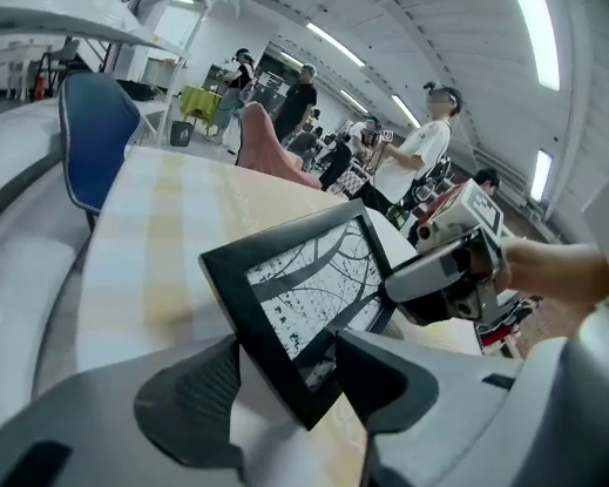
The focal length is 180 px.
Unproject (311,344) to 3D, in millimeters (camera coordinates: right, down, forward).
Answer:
(5, 67, 108)

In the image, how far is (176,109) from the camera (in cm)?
244.3

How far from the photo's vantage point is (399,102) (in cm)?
318.7

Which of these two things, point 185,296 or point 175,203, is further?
point 175,203

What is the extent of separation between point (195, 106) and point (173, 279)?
10.655 ft

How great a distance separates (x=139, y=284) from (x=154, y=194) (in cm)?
11.0

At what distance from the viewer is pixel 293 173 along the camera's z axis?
1.172 meters

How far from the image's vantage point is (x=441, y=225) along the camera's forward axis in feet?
0.639

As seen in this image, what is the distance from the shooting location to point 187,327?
0.300 ft

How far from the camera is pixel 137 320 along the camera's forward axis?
75 mm

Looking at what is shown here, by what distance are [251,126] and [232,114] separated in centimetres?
205.4

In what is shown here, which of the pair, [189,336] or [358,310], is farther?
[358,310]

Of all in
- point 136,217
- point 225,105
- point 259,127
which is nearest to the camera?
point 136,217

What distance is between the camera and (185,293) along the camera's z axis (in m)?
0.105

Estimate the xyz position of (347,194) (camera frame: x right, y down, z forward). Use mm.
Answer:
(764, -863, 3030)

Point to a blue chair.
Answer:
(93, 143)

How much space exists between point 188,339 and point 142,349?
1.10 inches

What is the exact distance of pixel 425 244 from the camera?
21.6 cm
